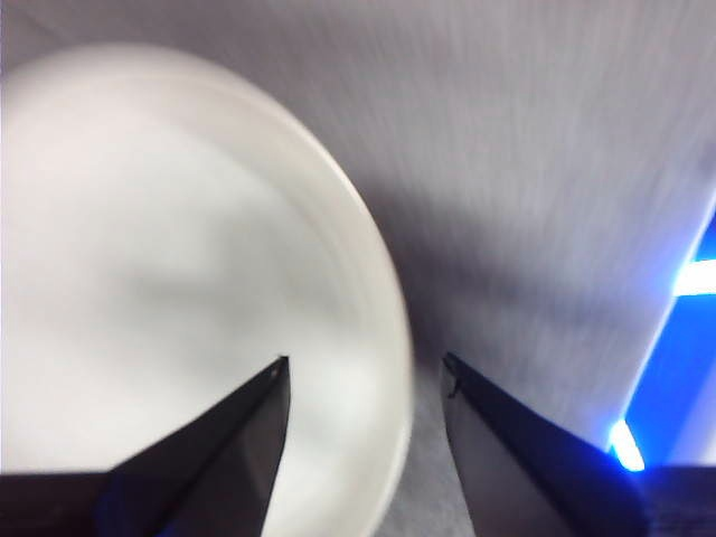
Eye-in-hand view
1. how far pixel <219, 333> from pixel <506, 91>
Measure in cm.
13.0
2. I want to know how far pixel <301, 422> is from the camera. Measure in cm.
18.5
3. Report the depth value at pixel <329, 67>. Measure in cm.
17.4
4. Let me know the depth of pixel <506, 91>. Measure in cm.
16.2
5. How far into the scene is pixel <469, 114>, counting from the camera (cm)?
16.6
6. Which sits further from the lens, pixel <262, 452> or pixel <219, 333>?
pixel <219, 333>
